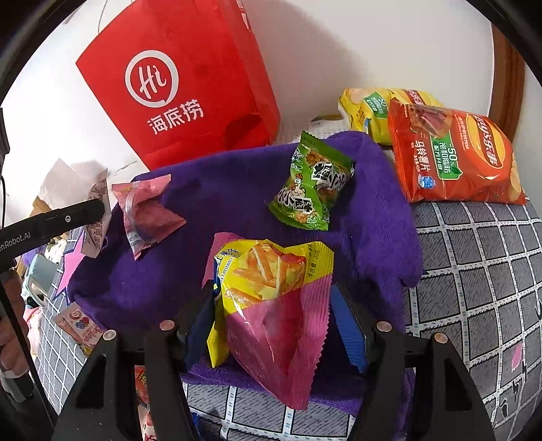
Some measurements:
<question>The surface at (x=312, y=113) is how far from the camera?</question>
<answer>313 mm, roughly.</answer>
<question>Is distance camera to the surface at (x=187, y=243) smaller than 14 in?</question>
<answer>Yes.</answer>
